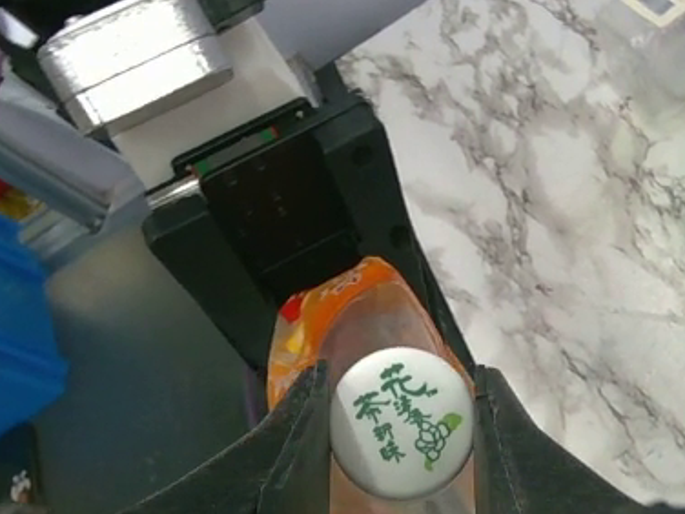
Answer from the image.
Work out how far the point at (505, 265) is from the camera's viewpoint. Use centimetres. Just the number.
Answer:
58.9
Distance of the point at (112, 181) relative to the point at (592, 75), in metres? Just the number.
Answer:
0.552
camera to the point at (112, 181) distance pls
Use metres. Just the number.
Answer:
0.872
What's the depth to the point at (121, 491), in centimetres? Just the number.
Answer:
68.9
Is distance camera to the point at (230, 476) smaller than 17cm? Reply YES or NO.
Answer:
YES.
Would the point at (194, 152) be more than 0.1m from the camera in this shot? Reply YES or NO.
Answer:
YES.
